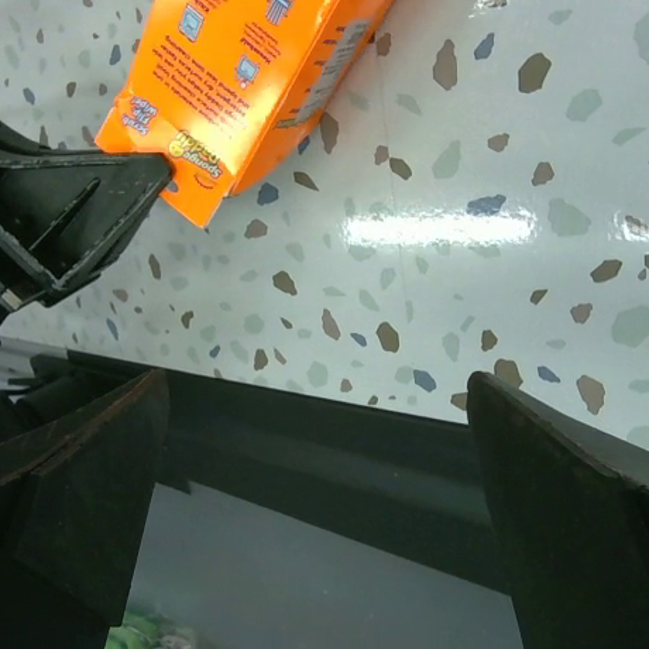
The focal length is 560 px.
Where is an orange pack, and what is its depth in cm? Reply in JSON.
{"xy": [243, 57], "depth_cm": 22.8}
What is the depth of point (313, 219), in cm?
32.4
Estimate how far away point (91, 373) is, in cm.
52.7
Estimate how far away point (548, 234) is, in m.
0.252
